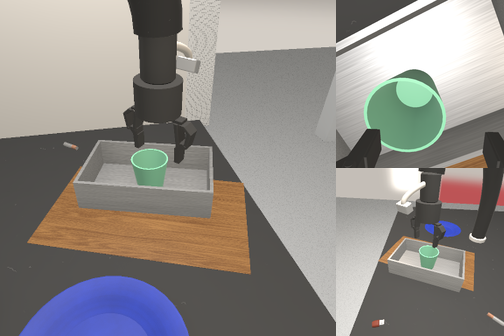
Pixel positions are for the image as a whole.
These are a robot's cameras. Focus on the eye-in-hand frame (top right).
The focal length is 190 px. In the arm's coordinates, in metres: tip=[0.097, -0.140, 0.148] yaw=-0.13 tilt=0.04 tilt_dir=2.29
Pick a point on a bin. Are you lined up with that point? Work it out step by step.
Bin: at (462, 66)
Spot straight below the gripper: (434, 102)
Offset right in the image ≈ 0.031 m
Offset up in the image ≈ 0.037 m
Image right, in the arm's axes = (cos(yaw), sin(yaw)) = (cos(-0.13), sin(-0.13)) = (0.992, -0.130)
Image up, in the arm's axes = (-sin(yaw), cos(yaw)) = (0.130, 0.992)
Move = offset right × image right + offset up × image up = 0.031 × (0.992, -0.130) + 0.037 × (0.130, 0.992) = (0.036, 0.033) m
Target = tip + move = (0.097, -0.140) + (0.036, 0.033) = (0.133, -0.107) m
Length of the move = √(0.036² + 0.033²) = 0.049 m
Lined up (within 0.02 m)? 0.049 ≥ 0.02, so no
